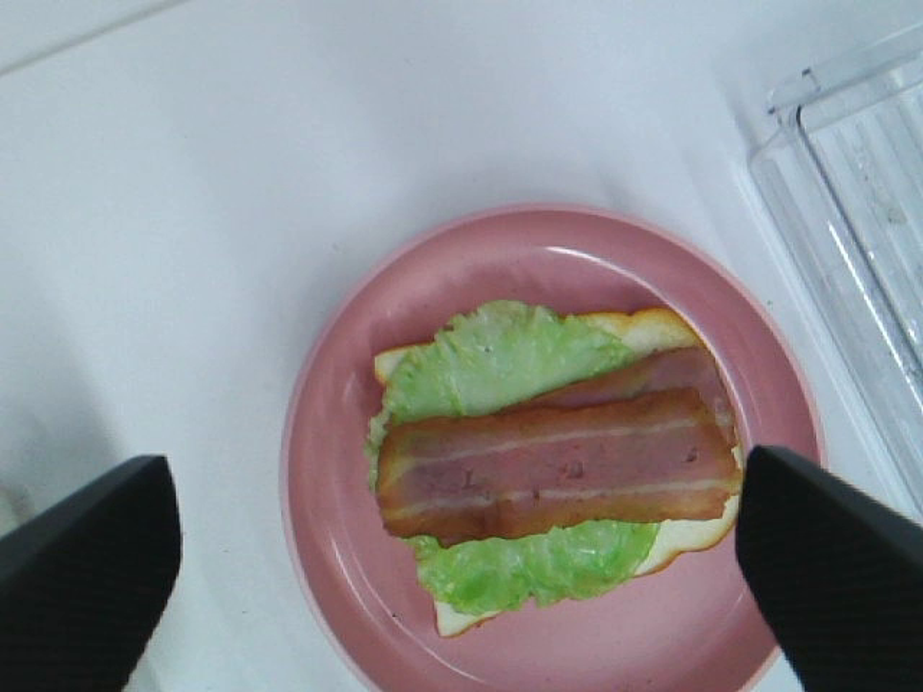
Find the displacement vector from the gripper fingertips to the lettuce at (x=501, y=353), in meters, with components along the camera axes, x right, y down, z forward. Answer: [0.016, -0.016, 0.153]
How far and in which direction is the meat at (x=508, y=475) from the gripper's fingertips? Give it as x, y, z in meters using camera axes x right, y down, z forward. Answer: [0.018, 0.028, 0.142]
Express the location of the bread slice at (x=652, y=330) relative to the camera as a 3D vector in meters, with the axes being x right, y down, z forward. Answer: [0.077, 0.007, 0.285]
